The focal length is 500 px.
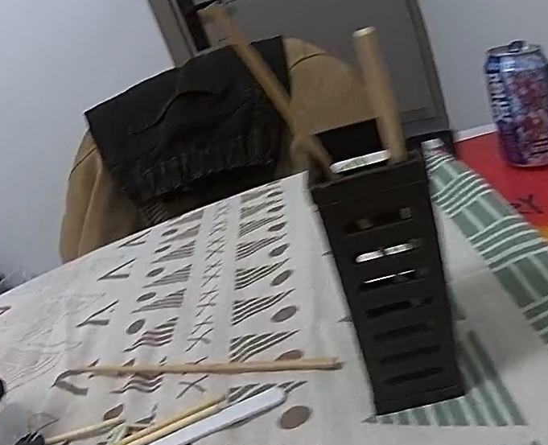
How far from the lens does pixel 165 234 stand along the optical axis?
0.553 meters

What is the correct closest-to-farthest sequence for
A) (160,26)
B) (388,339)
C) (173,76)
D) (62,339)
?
1. (388,339)
2. (62,339)
3. (173,76)
4. (160,26)

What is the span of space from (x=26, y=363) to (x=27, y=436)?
12.8cm

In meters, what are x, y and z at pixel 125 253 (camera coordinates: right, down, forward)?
(-0.168, 0.032, 0.545)

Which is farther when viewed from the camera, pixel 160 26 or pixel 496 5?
pixel 160 26

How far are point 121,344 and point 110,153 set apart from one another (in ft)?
1.270

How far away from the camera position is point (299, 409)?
0.245 metres

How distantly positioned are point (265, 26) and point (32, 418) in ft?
5.181

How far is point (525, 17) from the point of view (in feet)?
3.341

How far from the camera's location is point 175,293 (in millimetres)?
410

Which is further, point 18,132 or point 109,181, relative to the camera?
point 18,132

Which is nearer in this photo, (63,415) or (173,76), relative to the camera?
(63,415)

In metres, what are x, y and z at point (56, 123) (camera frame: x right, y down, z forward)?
(-0.790, -0.390, 1.681)

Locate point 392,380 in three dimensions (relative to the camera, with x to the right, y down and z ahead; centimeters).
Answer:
(5.6, 7.2, 21.7)

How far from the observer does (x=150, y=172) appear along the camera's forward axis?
648mm

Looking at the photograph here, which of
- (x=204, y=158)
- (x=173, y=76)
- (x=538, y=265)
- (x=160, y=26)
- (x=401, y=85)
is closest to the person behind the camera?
(x=538, y=265)

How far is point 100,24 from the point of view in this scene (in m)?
1.572

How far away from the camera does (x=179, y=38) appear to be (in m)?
1.629

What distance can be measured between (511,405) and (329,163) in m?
0.139

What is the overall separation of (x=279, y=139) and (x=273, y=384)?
431mm

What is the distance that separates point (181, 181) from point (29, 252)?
149.0cm

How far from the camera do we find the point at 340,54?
5.611 feet

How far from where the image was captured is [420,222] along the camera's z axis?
0.605 ft
